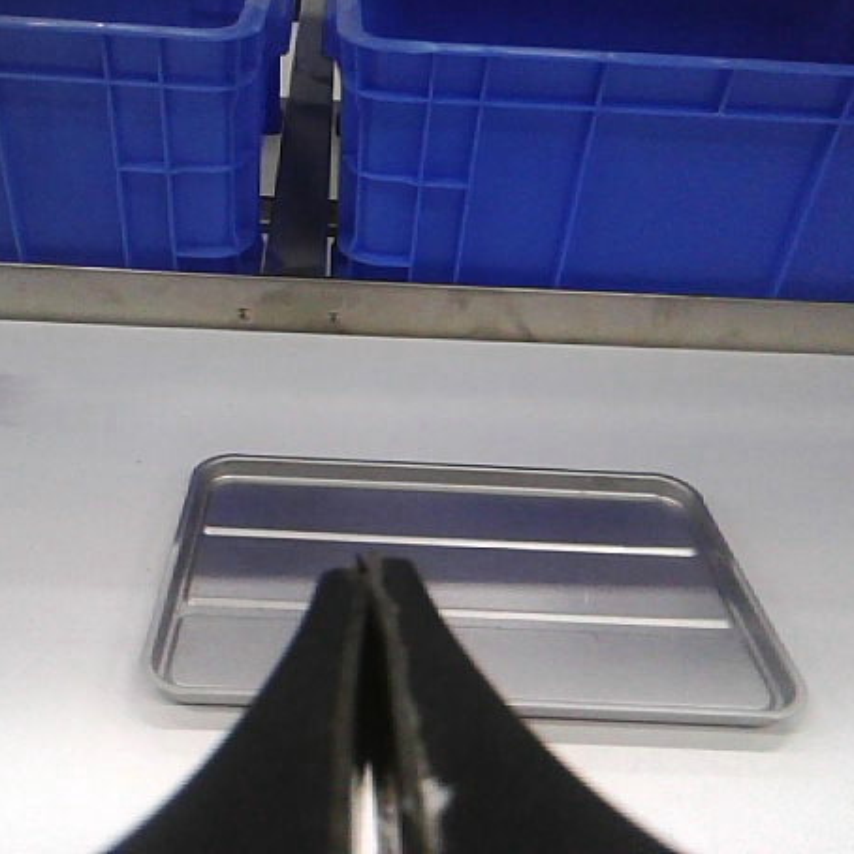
[request] What is the lateral distance, with direction, from the gripper tips to the shallow grey metal tray at pixel column 471, row 584? No need to be exact.
[reply] Something like 5 centimeters right.
